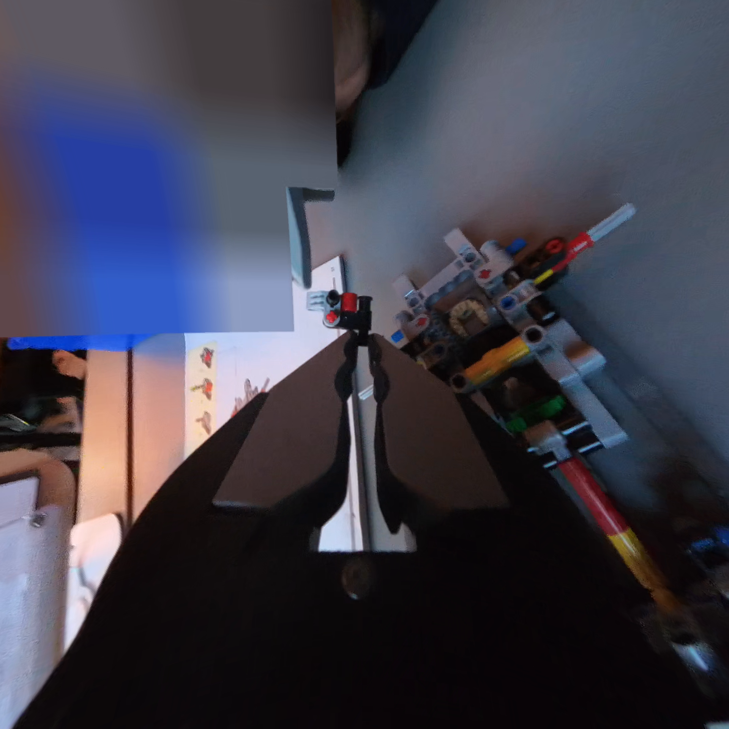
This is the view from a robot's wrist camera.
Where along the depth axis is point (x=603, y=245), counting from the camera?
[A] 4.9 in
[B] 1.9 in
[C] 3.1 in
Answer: [A] 4.9 in
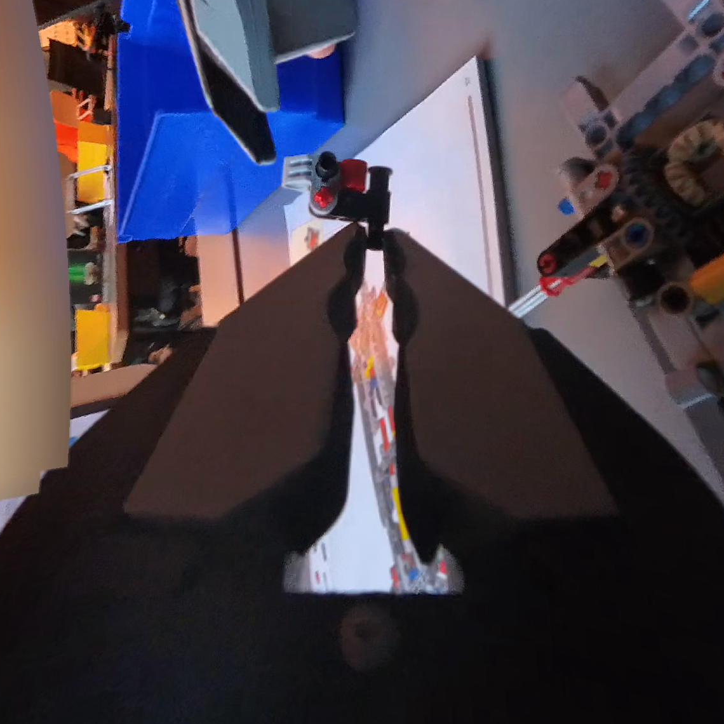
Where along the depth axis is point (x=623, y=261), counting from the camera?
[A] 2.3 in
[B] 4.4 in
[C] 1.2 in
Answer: [B] 4.4 in
